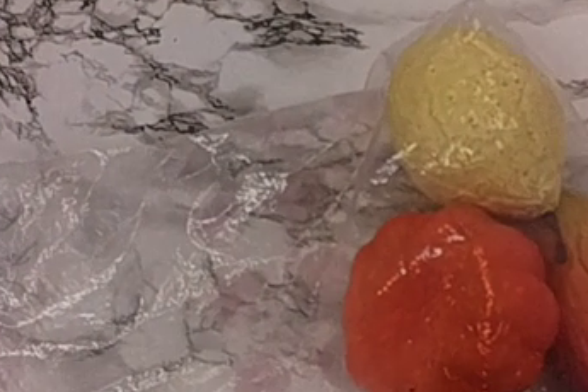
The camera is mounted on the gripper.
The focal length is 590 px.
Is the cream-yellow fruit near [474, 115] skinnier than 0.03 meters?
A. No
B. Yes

A

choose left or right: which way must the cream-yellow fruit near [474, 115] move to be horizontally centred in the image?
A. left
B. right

A

